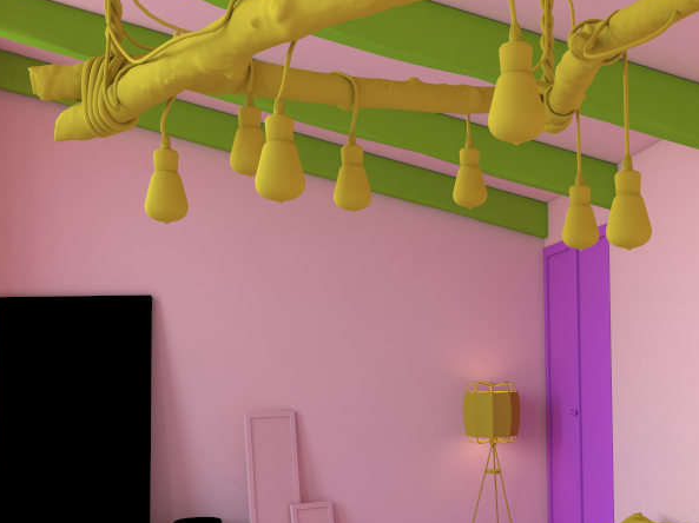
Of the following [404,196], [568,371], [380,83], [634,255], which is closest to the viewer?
[380,83]

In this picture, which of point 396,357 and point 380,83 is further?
point 396,357

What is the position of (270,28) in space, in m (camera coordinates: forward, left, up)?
(2.10, 0.15, 0.45)

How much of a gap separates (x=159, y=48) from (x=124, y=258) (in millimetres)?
6147

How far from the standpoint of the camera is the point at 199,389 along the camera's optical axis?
830cm

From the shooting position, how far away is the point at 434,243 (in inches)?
337

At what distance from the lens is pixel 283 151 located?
2.14 meters

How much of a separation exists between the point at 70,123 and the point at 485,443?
6.22 metres

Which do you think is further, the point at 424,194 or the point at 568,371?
the point at 424,194

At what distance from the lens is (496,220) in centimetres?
846

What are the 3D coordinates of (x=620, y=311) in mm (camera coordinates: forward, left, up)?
(6690, -1764, -322)

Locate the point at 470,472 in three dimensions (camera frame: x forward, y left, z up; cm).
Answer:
(840, -99, -173)

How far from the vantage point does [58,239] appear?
328 inches

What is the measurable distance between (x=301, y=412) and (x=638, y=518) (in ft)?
10.9

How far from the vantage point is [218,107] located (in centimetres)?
827

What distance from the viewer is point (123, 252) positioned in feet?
27.4

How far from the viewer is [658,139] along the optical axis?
237 inches

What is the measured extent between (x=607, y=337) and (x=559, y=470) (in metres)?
1.70

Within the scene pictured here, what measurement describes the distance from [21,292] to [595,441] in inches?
176

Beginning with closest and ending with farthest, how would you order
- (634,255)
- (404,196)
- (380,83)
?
(380,83), (634,255), (404,196)

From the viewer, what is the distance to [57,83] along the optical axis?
2721 mm

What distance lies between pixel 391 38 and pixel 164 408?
4.35 metres
